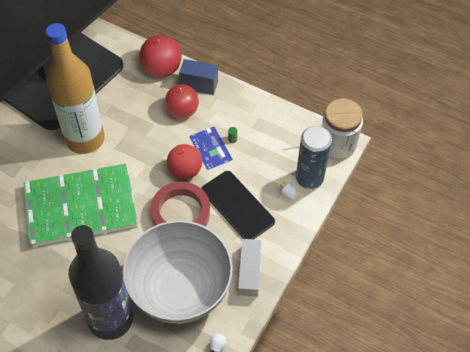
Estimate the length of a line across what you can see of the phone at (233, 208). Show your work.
True size ≈ 6.7 cm
Edge pixels: (224, 217), (251, 194)
Size in the image = sqrt((251 - 224)^2 + (217 - 194)^2) = 35 px
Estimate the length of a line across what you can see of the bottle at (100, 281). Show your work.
True size ≈ 7.3 cm
Edge pixels: (73, 289), (122, 275)
Size in the image = sqrt((122 - 73)^2 + (289 - 275)^2) = 51 px
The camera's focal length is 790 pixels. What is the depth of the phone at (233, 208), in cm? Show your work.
Depth = focal length * true size / size in the image = 790 * 6.7 / 35 = 151.2 cm
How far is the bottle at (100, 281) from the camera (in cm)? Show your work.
Depth = focal length * true size / size in the image = 790 * 7.3 / 51 = 113.1 cm
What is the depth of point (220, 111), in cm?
155.2
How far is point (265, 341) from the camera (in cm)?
206.4
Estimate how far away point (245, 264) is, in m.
1.34
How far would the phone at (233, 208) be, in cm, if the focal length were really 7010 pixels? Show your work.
Depth = focal length * true size / size in the image = 7010 * 6.7 / 35 = 1341.9 cm
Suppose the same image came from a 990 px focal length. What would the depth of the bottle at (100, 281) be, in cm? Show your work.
Depth = focal length * true size / size in the image = 990 * 7.3 / 51 = 141.7 cm
